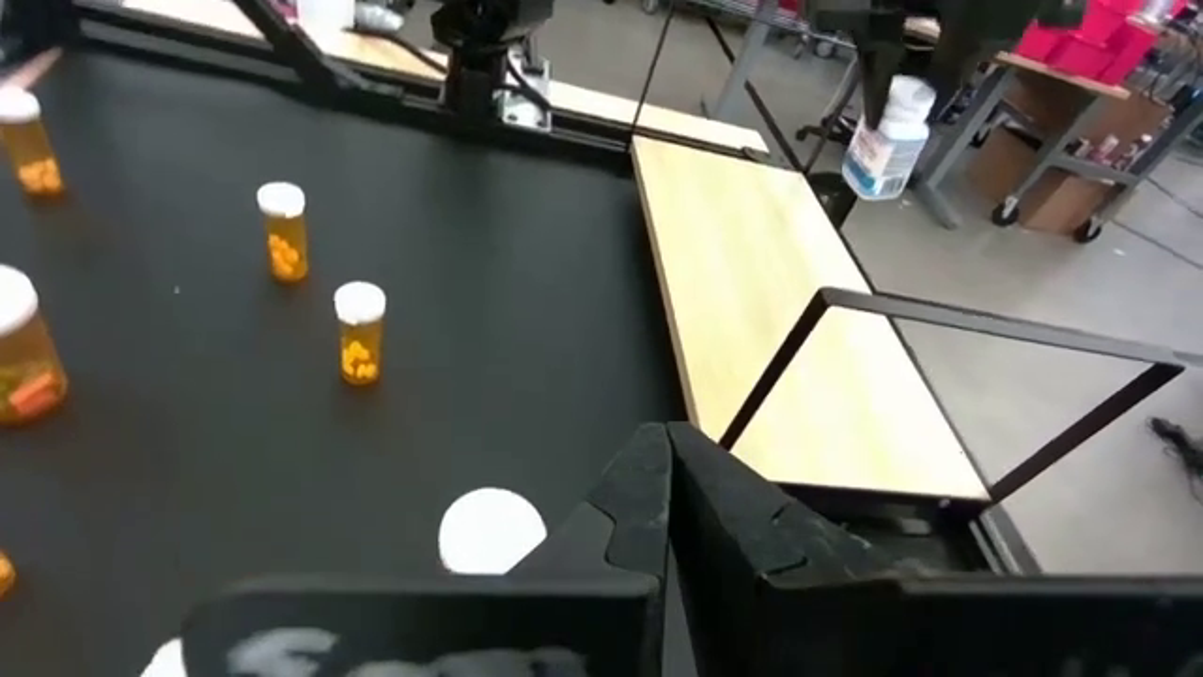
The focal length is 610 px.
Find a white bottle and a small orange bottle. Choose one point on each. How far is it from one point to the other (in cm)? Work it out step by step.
White bottle: pixel (884, 153), depth ≈ 47.2 cm
Small orange bottle: pixel (31, 367), depth ≈ 28.9 cm
Offset in the image plane ≈ 51.9 cm
Depth offset = 47.2 - 28.9 = 18.3 cm
Total distance = √(offset in the image plane² + depth offset²) = √(51.9² + 18.3²) = 55.0 cm
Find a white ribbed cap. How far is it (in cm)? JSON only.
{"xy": [19, 294], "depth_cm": 27.6}
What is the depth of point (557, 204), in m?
0.566
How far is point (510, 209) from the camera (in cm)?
54.0
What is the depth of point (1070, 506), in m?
1.792
